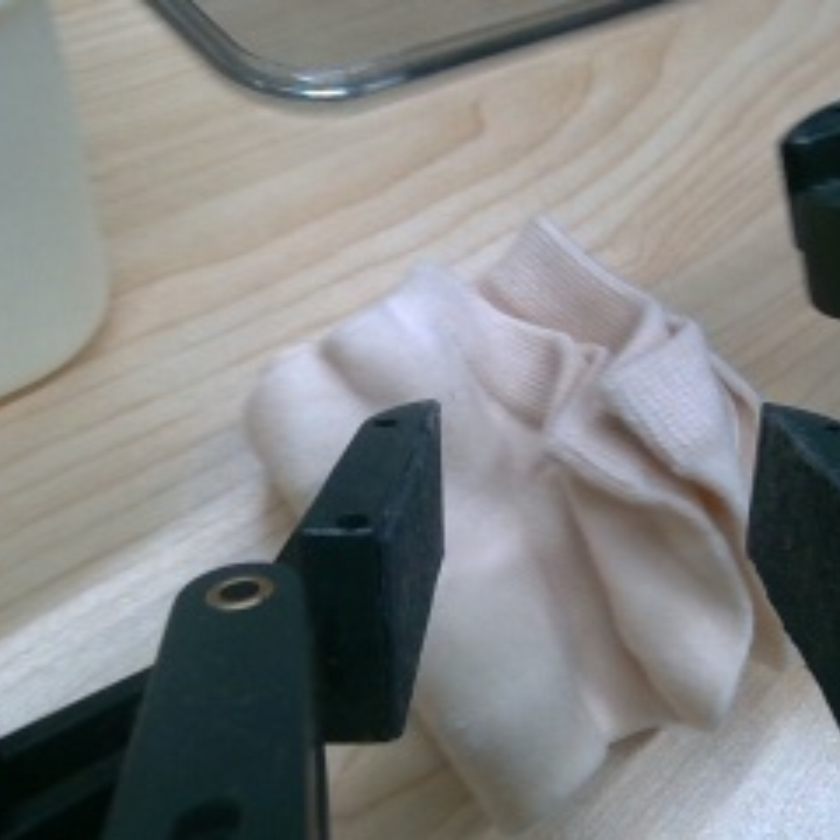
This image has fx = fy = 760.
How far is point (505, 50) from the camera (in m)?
0.253
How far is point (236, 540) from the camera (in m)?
0.143
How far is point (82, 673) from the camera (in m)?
0.124
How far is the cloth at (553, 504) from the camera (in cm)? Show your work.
Actual size ~ 8.4 cm
Edges: (414, 275), (689, 726)
Size in the image = sqrt((689 - 414)**2 + (726 - 275)**2) = 528 px
Depth = focal length * actual size / size in the image = 760 * 8.4 / 528 = 12.1 cm
